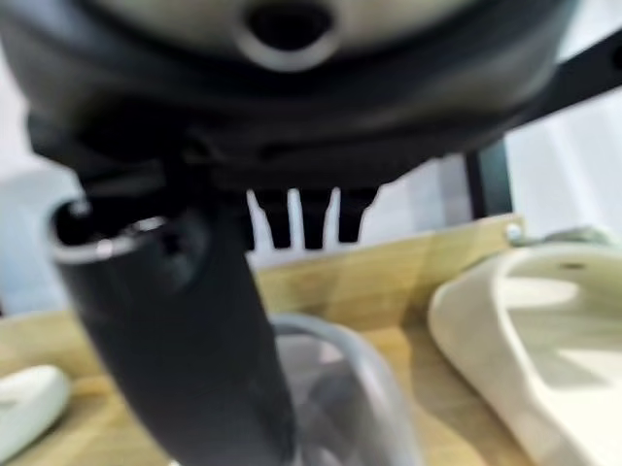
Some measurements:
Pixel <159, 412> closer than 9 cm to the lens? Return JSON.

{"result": true}

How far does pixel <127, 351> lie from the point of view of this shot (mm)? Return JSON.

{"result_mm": 61}

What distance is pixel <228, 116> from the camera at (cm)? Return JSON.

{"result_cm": 4.7}

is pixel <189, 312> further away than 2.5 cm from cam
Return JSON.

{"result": true}

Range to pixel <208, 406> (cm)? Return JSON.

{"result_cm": 7.1}

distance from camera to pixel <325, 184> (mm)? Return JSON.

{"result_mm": 69}

